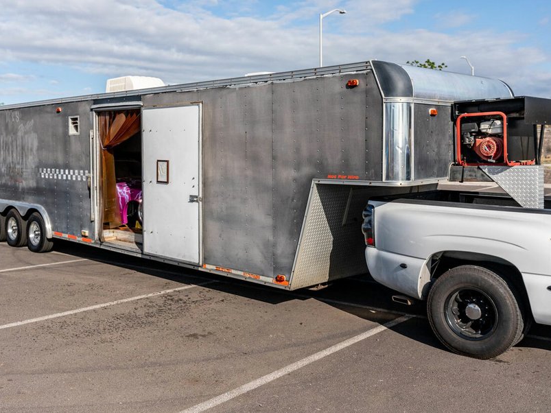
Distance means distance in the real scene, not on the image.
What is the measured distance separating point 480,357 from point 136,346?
340 cm

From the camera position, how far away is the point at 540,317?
5.48m

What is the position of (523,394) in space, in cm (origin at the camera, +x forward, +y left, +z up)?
(505, -202, -153)

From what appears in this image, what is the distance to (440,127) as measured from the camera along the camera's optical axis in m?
6.70

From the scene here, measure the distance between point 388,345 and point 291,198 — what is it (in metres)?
1.97

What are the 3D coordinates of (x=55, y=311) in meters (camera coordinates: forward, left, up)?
(7.62, 2.75, -1.32)

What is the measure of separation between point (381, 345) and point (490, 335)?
42.9 inches

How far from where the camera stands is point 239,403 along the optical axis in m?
4.88

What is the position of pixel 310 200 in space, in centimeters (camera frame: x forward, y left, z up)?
(693, -39, 7)

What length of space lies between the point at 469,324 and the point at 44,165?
8.06 m

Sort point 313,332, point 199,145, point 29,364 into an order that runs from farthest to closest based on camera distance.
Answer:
point 199,145, point 313,332, point 29,364

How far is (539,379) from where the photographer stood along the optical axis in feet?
17.6

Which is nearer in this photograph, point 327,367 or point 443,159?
point 327,367

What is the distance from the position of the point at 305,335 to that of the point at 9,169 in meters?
7.99

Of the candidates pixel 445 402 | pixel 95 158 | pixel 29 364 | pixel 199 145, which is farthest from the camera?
pixel 95 158

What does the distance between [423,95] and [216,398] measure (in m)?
3.68

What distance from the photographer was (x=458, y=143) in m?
6.84

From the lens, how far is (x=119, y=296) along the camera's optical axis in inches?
332

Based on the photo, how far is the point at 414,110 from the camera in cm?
630

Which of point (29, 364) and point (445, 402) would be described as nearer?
point (445, 402)

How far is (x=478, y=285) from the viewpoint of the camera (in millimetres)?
5792

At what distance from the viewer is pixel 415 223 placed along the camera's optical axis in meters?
6.25

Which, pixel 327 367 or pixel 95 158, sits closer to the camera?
pixel 327 367
